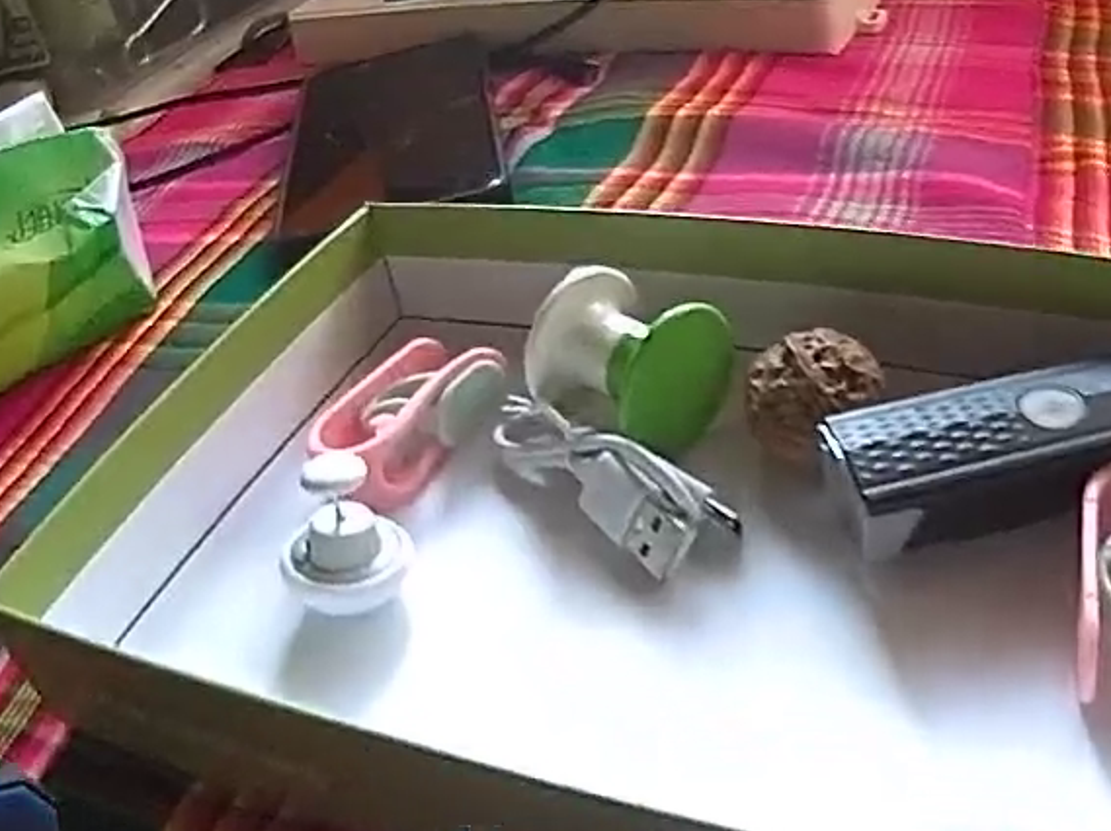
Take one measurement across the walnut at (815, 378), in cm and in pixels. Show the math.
Real size ≈ 2.8 cm
Edge pixels: (755, 437), (856, 340)
Size in pixels = √((856 - 755)² + (437 - 340)²) = 140 px
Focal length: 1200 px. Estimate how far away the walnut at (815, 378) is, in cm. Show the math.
Distance = focal length · real size / size in pixels = 1200 · 2.8 / 140 = 24.0 cm
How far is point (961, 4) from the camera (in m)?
0.450
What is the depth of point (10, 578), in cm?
19.9
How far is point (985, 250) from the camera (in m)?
0.239
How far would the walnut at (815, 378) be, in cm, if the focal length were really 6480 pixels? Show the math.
Distance = focal length · real size / size in pixels = 6480 · 2.8 / 140 = 129.6 cm
